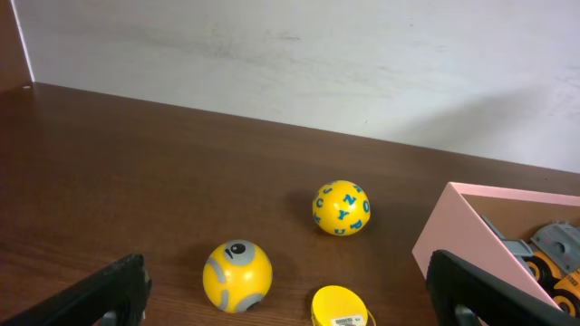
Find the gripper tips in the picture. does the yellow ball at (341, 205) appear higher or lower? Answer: The yellow ball at (341, 205) is higher in the picture.
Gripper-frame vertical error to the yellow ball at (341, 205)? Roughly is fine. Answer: Shift 11 cm down.
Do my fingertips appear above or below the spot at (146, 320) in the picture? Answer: In the picture, the fingertips are above the spot at (146, 320).
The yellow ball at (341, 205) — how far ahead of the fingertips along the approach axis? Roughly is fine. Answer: Around 20 cm forward.
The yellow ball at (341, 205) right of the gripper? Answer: Yes.
